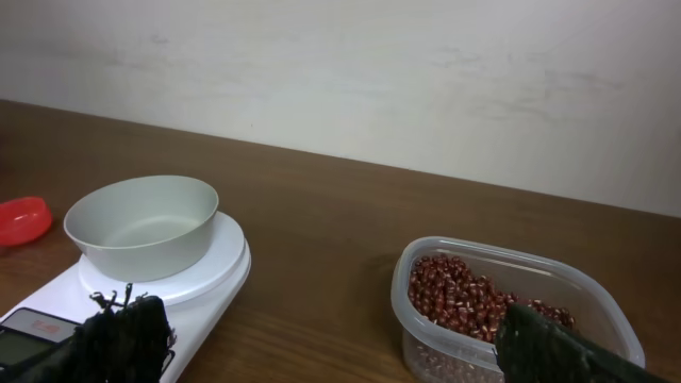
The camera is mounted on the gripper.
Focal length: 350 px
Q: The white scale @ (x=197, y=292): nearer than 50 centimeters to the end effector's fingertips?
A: yep
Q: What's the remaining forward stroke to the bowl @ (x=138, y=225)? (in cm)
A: 22.8
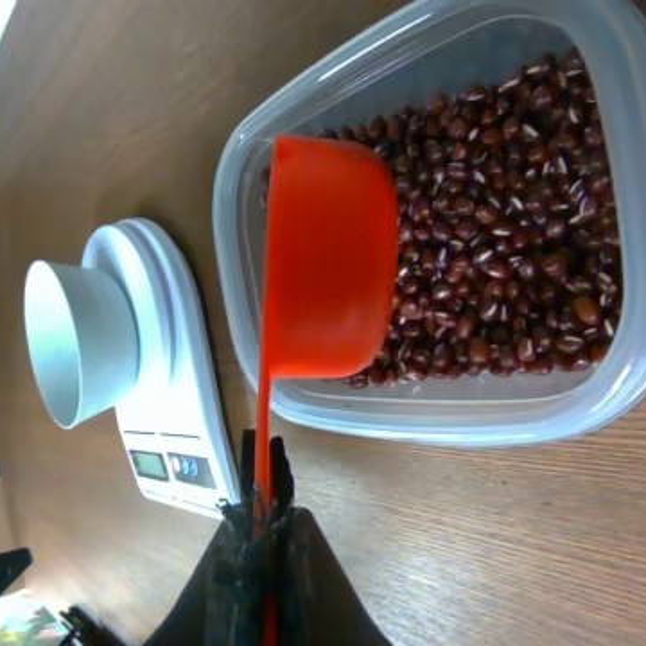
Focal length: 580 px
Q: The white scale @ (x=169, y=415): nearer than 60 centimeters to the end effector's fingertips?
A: yep
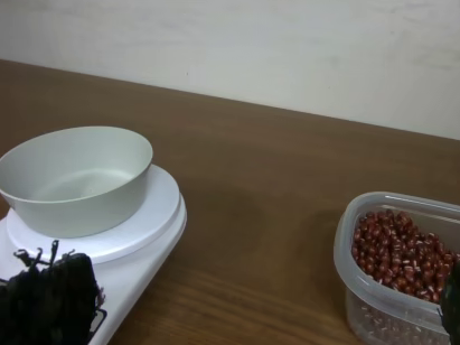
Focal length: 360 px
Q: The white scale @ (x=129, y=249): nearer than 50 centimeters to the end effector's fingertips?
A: yep
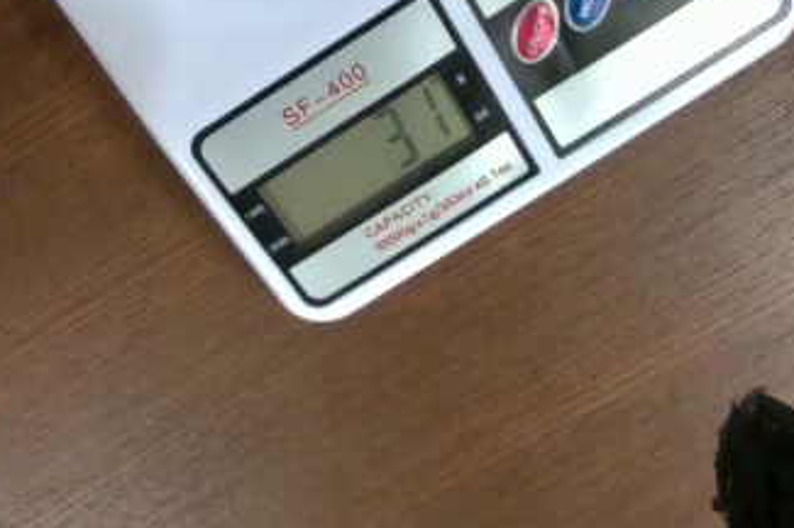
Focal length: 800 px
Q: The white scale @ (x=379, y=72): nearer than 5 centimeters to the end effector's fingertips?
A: nope
